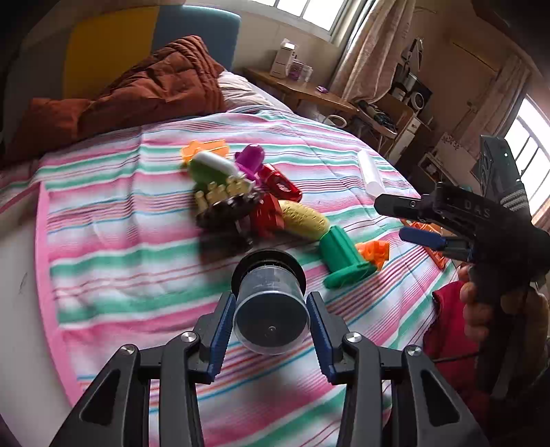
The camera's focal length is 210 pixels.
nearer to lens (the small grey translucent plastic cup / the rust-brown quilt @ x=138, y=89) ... The small grey translucent plastic cup
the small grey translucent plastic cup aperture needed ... 3 centimeters
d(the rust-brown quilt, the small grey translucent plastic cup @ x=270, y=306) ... 42 centimeters
